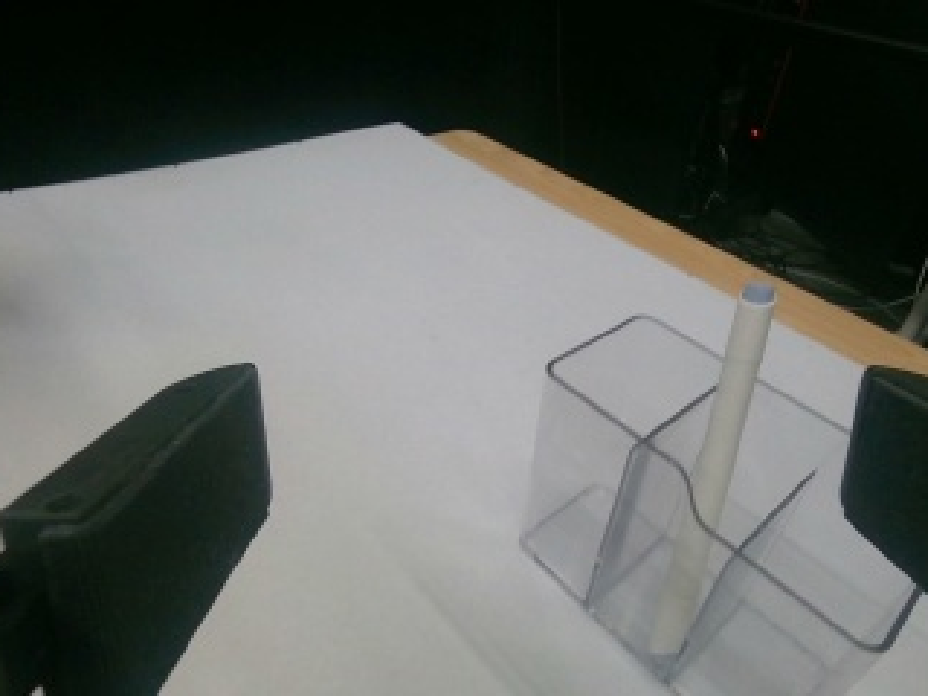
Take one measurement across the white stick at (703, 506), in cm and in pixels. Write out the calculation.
True span ≈ 13.7 cm
Endpoints: (665, 656), (760, 286)
Span in pixels = √((760 − 665)² + (656 − 286)²) = 382 px
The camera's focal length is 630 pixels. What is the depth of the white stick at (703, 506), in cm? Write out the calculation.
Distance = focal length × true span ÷ span in pixels = 630 × 13.7 ÷ 382 = 22.6 cm
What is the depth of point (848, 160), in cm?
182.7
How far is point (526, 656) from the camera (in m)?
0.24
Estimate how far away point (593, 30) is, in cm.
157.9
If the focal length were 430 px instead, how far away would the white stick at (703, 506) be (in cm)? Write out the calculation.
Distance = focal length × true span ÷ span in pixels = 430 × 13.7 ÷ 382 = 15.4 cm
